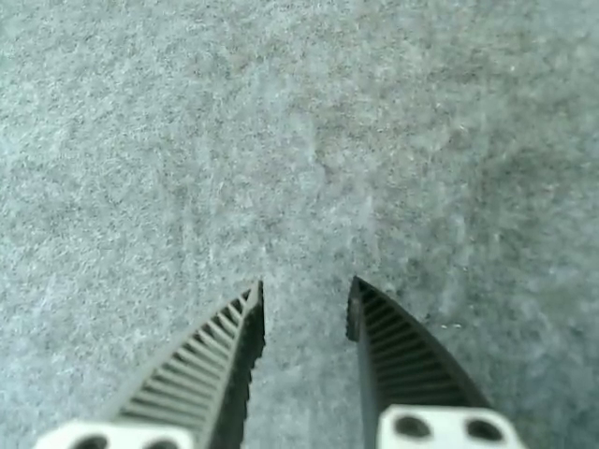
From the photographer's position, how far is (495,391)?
13.7 cm

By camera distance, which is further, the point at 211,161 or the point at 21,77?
the point at 21,77

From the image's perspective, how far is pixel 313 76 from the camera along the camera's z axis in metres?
0.188

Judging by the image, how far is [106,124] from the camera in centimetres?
21.0

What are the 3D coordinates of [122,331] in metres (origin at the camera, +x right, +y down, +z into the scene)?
(-0.074, 0.045, 0.179)

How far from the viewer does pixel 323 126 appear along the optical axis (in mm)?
179

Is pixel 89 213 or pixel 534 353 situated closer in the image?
pixel 534 353

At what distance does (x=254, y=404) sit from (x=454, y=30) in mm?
169

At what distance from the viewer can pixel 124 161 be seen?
0.660 ft

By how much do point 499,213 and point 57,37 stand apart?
249 mm

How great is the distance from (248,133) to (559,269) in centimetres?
13.1

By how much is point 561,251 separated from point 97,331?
18.3cm

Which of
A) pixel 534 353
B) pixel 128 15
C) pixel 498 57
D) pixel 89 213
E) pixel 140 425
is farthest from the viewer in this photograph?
pixel 128 15

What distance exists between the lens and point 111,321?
0.182 m

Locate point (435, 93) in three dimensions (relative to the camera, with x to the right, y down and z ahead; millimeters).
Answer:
(55, -53, 170)

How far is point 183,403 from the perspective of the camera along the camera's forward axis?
0.272 ft

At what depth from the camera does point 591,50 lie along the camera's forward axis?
160 mm

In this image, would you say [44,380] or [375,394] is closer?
[375,394]

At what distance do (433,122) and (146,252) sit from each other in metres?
0.133

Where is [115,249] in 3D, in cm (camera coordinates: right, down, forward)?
(-8.2, 1.1, 19.1)

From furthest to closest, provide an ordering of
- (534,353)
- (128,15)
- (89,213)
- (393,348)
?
(128,15) → (89,213) → (534,353) → (393,348)

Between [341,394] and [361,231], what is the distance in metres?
0.060

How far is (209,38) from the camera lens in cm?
20.9
